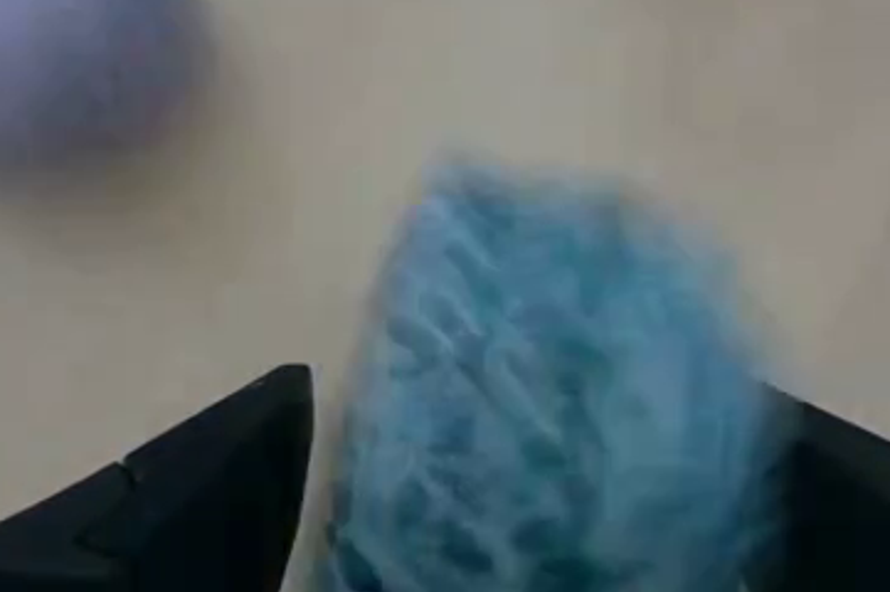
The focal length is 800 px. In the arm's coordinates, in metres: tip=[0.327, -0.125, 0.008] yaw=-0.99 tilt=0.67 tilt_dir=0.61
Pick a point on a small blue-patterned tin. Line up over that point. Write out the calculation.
Small blue-patterned tin: at (546, 415)
Going straight down, the gripper lands at: (503, 401)
Offset right in the image ≈ 0.003 m
Offset up in the image ≈ -0.005 m
Image right, in the arm's axes = (cos(yaw), sin(yaw)) = (cos(-0.99), sin(-0.99)) = (0.549, -0.836)
Image up, in the arm's axes = (-sin(yaw), cos(yaw)) = (0.836, 0.549)
Move = offset right × image right + offset up × image up = 0.003 × (0.549, -0.836) + (-0.005) × (0.836, 0.549) = (-0.003, -0.005) m
Goal = tip + move = (0.327, -0.125) + (-0.003, -0.005) = (0.324, -0.130) m
Length of the move = √((-0.003)² + (-0.005)²) = 0.006 m
Already lined up (within 0.02 m)? 0.006 < 0.02, so yes
